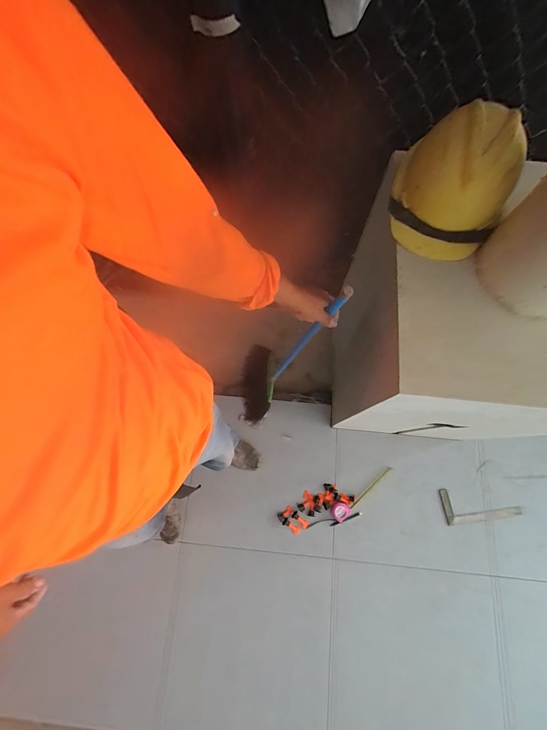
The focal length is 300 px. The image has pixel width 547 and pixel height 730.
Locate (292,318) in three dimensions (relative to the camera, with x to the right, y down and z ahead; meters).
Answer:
(0.092, -0.221, 1.454)

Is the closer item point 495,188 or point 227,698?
point 495,188

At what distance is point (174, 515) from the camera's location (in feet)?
3.936

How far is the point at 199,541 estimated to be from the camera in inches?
47.06

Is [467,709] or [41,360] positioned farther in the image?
[467,709]

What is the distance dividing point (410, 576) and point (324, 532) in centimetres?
39.0

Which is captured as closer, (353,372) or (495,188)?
(495,188)

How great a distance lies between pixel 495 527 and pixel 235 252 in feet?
4.969

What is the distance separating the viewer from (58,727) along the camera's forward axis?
108.0cm

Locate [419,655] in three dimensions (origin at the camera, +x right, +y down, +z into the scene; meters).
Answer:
(0.556, 1.103, 1.152)

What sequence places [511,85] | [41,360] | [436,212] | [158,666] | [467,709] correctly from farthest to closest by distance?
[158,666], [467,709], [511,85], [436,212], [41,360]

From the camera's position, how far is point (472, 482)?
130.0cm

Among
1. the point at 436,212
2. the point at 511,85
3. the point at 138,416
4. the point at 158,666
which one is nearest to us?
the point at 138,416

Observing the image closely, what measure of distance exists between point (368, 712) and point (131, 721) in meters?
0.861

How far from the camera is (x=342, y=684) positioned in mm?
1141

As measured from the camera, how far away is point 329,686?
114.2cm

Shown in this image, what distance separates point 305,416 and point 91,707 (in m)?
1.341

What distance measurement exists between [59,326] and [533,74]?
1069mm

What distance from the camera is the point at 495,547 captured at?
1223mm

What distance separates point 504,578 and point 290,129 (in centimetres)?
175.0

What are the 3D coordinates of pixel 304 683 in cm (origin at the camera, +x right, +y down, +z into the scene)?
(11.9, 121.0, 115.1)

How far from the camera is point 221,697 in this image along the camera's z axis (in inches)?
45.26

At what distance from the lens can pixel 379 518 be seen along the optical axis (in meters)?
1.273
